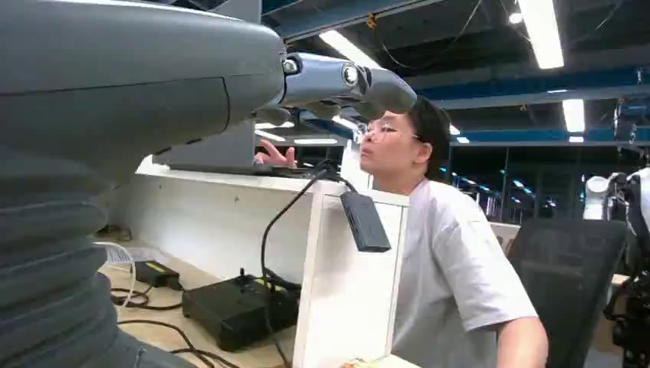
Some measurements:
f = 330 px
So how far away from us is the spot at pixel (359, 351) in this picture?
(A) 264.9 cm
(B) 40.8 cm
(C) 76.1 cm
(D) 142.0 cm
B

